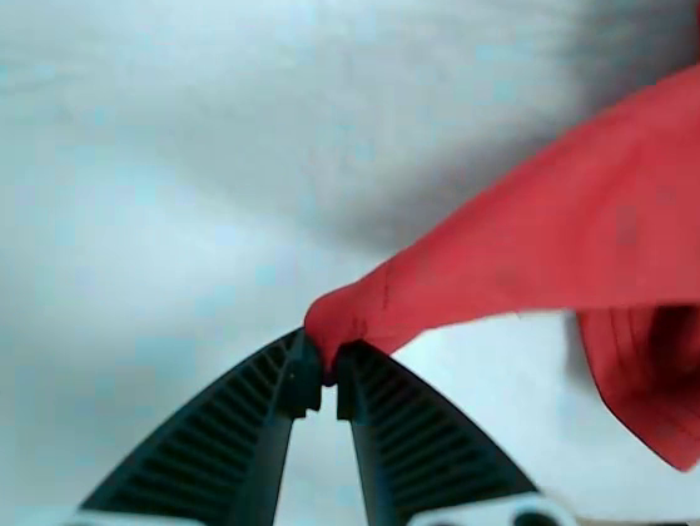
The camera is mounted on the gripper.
Query: I'd like to know how much farther the point at <679, 500> is than the point at <674, 387> from where the camera is.
Result: About 34mm.
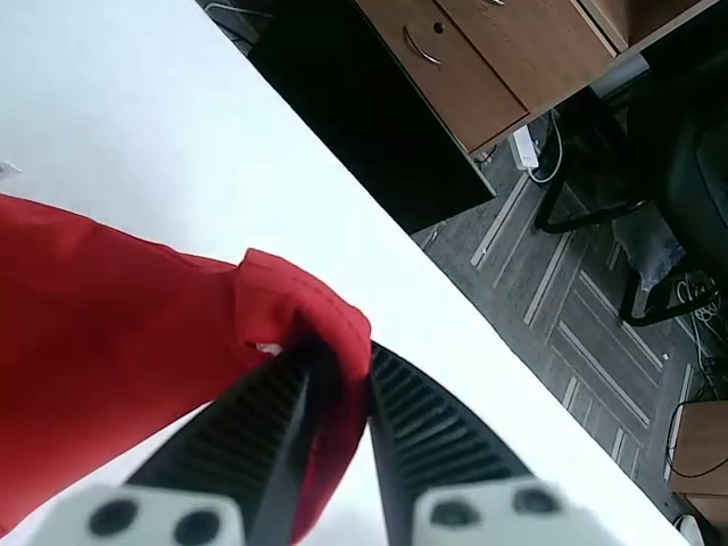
Query: I'd like to know how much farther the point at <190, 174> is than the point at <411, 420> from where the camera is.
Result: About 188mm.
